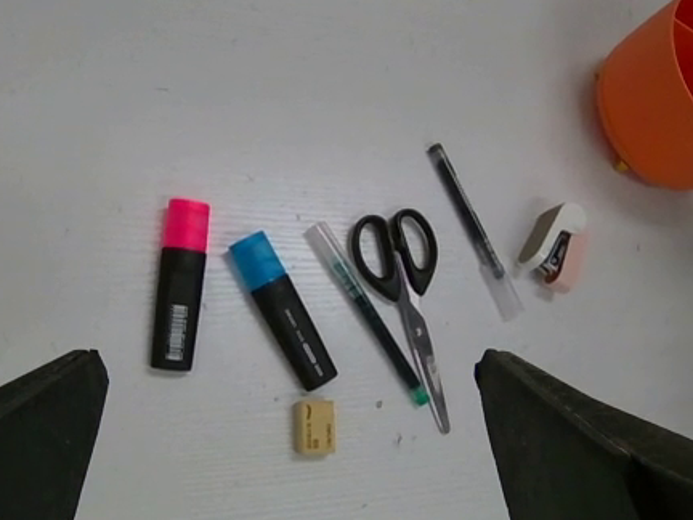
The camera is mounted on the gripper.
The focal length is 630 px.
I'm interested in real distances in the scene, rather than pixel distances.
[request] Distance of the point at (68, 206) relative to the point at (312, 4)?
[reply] 0.237 m
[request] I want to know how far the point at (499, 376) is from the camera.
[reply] 0.138 m
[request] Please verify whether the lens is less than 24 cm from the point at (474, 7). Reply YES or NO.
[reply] NO
